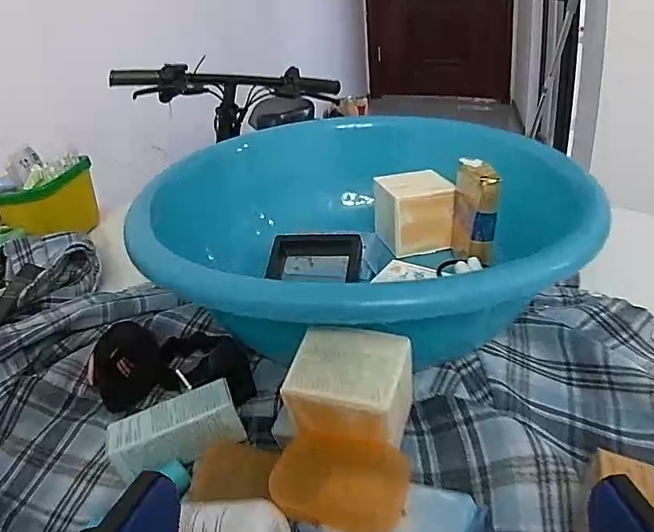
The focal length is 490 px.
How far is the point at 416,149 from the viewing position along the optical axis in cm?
46.6

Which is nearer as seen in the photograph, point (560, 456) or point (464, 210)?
point (560, 456)

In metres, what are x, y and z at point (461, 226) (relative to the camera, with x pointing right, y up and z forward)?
(0.110, 0.034, 0.387)

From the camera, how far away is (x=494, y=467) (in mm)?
222

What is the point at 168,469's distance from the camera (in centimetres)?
23.5

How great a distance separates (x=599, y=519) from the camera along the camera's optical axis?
0.261 ft

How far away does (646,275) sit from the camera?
37.4cm

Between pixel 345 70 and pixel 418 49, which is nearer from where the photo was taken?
pixel 345 70

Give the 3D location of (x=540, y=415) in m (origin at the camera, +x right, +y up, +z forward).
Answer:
(0.126, -0.087, 0.259)

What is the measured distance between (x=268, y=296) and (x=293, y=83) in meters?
0.848

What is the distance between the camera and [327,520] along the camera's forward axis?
0.188 m

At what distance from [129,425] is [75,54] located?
101.5 cm

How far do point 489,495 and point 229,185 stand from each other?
338 mm

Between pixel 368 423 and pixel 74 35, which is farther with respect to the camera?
pixel 74 35

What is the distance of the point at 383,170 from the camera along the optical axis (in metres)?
0.480

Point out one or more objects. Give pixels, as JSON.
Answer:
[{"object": "blue tub", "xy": [192, 249]}]

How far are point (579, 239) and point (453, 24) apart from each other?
402.4cm

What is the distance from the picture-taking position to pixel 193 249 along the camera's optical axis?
1.208 feet
